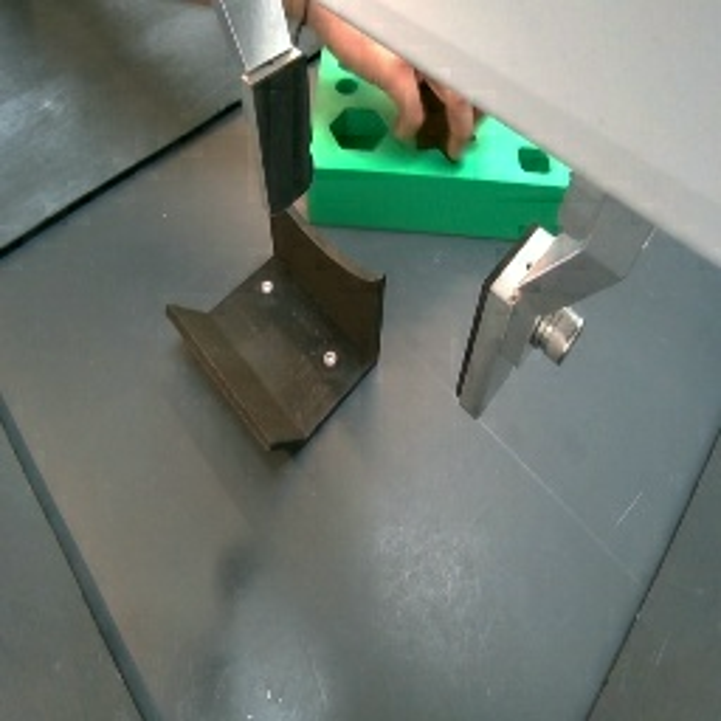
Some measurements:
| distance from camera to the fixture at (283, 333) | 13.8 in. |
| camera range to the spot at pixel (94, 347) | 13.8 in. |
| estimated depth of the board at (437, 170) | 14.8 in. |
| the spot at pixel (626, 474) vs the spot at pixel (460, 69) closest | The spot at pixel (460, 69). |
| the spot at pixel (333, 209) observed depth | 15.9 in. |
